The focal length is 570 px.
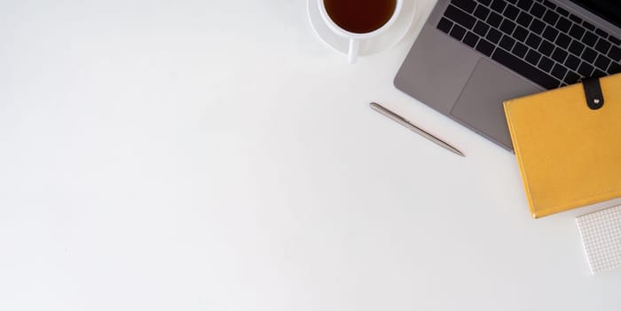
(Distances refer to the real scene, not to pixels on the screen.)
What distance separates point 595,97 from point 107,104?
2.39 ft

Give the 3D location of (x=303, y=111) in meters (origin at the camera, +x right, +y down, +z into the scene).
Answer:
(-0.01, -0.07, 0.88)

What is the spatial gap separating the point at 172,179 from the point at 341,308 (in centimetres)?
33

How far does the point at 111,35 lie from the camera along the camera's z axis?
907 mm

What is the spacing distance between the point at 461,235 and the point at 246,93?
1.29ft

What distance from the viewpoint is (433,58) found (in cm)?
85

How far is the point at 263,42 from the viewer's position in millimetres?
887

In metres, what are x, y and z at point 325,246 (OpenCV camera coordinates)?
(0.02, 0.14, 0.88)

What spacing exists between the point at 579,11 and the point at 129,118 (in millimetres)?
694

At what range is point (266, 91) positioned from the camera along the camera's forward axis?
885 mm

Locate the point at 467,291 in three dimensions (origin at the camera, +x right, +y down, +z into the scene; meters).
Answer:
(0.24, 0.20, 0.86)

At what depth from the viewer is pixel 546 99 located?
2.65ft

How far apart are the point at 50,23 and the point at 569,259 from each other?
2.89 feet

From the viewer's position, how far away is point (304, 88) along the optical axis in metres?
0.88

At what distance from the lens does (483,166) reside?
0.86 metres

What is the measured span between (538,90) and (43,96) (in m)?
0.76

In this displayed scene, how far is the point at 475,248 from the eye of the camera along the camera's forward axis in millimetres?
859

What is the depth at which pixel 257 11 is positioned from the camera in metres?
0.89
